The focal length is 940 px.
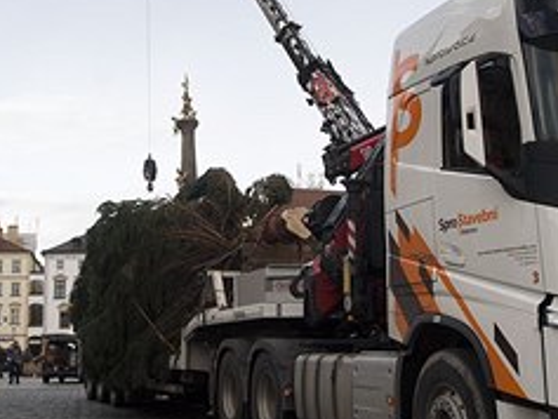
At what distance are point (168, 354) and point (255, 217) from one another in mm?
2269

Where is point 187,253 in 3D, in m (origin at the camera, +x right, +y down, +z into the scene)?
(-1.29, 0.60, 13.16)

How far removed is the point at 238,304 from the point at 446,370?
16.8ft

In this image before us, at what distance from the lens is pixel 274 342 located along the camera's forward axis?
34.1 ft

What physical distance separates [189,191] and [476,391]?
828cm

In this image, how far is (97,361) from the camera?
14.2m

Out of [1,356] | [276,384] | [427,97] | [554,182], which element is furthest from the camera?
[1,356]

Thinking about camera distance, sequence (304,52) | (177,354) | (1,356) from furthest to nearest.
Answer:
(1,356), (304,52), (177,354)

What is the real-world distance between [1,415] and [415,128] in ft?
35.6

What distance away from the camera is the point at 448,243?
693cm

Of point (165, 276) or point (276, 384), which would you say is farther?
point (165, 276)

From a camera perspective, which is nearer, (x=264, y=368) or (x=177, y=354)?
(x=264, y=368)

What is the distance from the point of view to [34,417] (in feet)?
49.8

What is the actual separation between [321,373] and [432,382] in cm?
227

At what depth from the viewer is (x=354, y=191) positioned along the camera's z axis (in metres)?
8.95

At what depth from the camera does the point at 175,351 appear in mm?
13239

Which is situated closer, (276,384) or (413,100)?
(413,100)

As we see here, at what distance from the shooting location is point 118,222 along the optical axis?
14.2 meters

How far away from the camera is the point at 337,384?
8730mm

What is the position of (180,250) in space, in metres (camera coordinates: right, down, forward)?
(-1.39, 0.57, 13.19)

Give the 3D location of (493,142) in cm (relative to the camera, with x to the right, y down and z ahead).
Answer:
(139, -45, 633)

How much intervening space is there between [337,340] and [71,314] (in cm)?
777

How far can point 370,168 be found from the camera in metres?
8.66
